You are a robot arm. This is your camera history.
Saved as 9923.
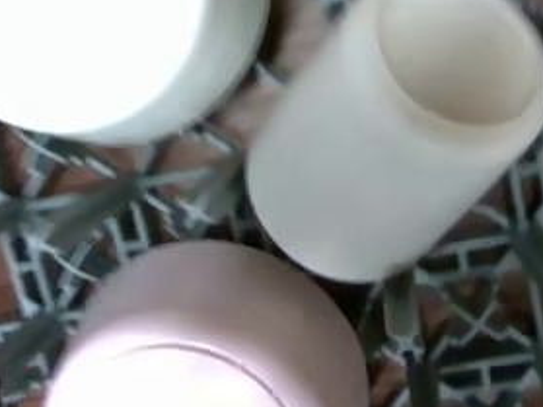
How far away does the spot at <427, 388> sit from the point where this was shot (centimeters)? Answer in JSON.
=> {"result_cm": 26.0}
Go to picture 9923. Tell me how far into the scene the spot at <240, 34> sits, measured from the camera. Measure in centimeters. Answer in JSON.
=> {"result_cm": 19.8}
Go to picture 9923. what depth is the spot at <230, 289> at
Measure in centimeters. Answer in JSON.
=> {"result_cm": 21.0}
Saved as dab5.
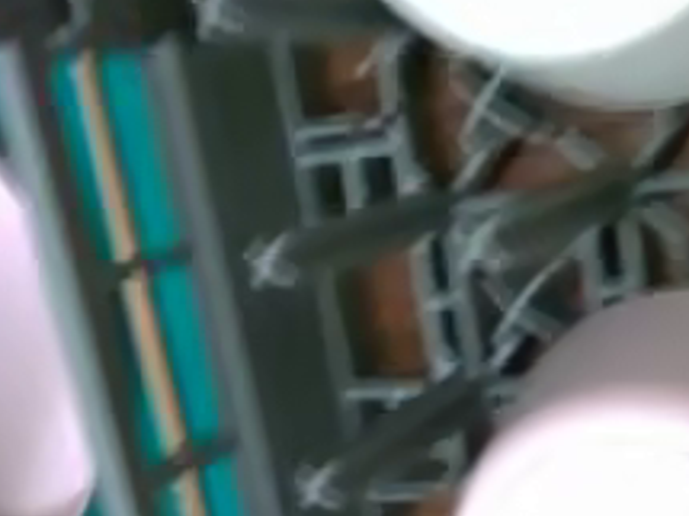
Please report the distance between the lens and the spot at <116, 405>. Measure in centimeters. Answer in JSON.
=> {"result_cm": 25.9}
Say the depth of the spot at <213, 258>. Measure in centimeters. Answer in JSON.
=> {"result_cm": 28.3}
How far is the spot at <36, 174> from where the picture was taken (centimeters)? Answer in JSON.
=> {"result_cm": 25.2}
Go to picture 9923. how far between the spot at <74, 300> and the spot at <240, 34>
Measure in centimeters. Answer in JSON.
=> {"result_cm": 15.6}
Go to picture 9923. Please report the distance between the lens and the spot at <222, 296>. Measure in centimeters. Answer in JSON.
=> {"result_cm": 20.7}
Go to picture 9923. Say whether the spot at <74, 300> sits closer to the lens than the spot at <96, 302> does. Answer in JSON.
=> {"result": false}
